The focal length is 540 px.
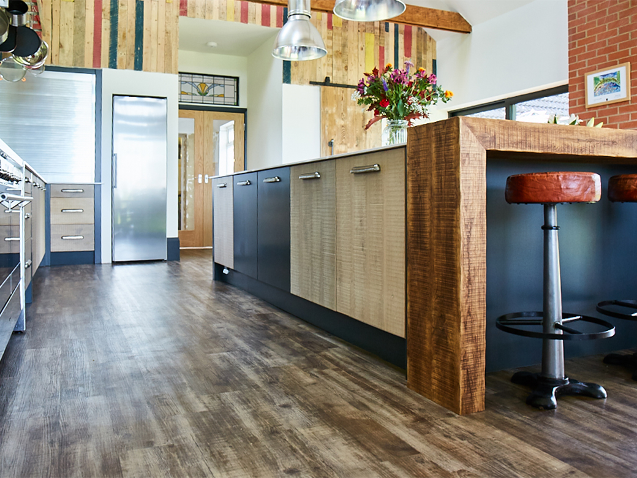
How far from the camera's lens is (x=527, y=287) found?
2072 millimetres

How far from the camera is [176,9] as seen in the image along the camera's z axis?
605 cm

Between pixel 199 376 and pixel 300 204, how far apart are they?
1137mm

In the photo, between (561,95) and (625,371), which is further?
(561,95)

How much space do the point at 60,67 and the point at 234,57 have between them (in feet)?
9.48

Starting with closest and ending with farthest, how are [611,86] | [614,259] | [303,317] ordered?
[614,259] → [303,317] → [611,86]

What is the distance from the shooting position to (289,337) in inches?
98.6

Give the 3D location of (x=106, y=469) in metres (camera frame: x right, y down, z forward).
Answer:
(-0.48, 0.53, 1.22)

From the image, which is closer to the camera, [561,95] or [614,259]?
[614,259]

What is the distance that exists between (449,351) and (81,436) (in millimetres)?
1061

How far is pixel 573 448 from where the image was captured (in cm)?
135

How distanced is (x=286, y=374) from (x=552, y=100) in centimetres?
583

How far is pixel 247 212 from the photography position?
3.63m

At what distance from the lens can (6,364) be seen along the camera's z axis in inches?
80.3

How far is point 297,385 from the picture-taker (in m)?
1.83

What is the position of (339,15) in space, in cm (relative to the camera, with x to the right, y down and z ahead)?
(12, -132, 318)

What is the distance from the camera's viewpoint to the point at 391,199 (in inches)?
77.0

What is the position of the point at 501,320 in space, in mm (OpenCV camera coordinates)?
(611, 271, 1815)

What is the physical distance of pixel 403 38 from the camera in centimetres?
779

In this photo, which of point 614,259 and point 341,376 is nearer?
point 341,376

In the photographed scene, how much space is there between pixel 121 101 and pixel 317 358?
4.65 metres

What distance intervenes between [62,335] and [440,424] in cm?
186

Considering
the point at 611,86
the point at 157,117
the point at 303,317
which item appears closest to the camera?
the point at 303,317
